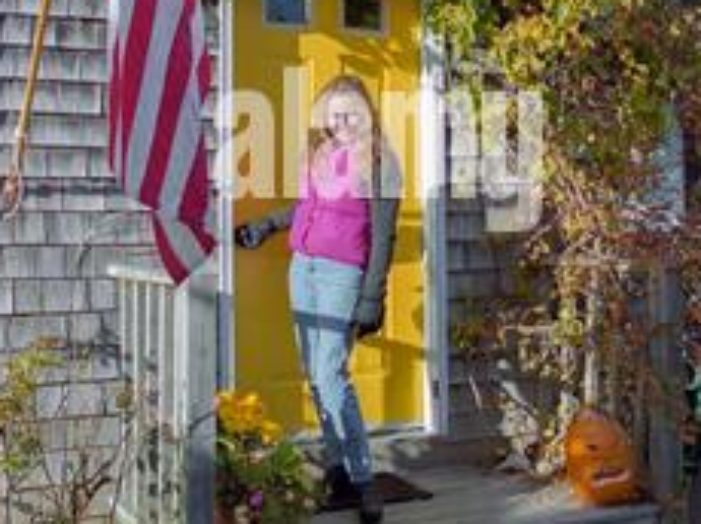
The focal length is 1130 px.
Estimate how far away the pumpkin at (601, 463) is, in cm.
432.0
